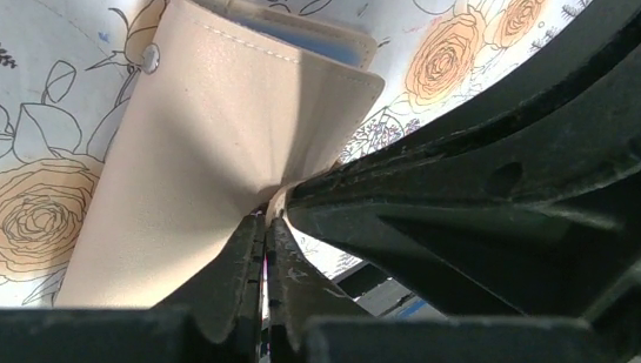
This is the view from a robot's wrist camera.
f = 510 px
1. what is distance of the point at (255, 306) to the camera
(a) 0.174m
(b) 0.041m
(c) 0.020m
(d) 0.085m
d
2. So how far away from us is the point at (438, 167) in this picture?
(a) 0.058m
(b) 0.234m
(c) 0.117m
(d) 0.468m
c
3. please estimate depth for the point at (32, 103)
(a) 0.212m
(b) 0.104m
b
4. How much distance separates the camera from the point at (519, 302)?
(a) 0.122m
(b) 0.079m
a
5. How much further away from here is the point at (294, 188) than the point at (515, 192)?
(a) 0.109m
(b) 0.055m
b
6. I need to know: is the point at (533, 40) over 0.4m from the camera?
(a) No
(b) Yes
a
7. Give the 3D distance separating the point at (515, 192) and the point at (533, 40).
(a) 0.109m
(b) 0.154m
b
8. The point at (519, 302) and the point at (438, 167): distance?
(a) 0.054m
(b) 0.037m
b
